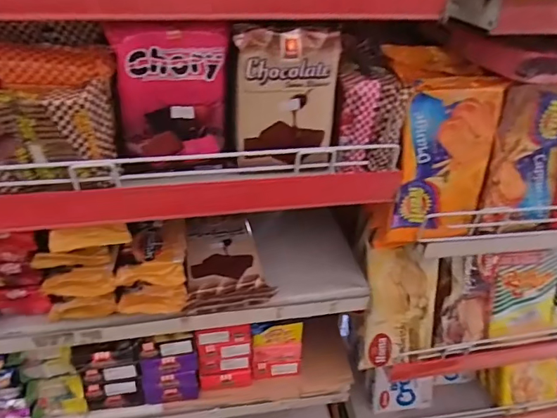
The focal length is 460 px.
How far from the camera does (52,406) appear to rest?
2.173 feet

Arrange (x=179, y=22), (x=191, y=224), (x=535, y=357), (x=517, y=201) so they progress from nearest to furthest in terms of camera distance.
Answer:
(x=179, y=22), (x=517, y=201), (x=191, y=224), (x=535, y=357)

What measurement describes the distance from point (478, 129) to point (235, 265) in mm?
340

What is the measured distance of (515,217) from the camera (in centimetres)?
58.8

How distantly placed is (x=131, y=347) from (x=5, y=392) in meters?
0.185

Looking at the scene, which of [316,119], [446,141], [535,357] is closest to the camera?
[316,119]

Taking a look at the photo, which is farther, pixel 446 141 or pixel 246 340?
pixel 246 340

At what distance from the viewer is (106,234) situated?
497mm

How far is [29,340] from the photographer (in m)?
0.571

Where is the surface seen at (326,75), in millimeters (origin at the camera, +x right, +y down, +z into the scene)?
(45, -126, 433)

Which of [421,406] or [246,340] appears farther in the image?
[421,406]

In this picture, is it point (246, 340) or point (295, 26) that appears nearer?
point (295, 26)

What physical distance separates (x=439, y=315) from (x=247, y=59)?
0.483 metres

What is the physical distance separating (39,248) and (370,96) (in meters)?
0.385

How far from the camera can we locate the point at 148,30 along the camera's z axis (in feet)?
1.308

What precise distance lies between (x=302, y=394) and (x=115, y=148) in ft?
1.593

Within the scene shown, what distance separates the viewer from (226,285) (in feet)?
1.909

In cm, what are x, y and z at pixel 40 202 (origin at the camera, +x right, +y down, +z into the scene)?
(-24.3, -0.7, 46.3)

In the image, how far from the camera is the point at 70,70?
1.328ft

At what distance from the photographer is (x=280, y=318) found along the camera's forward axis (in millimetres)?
625

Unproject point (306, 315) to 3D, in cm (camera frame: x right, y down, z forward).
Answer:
(3.9, 14.8, 63.5)

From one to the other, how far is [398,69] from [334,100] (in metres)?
0.121

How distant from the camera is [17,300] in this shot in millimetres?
553
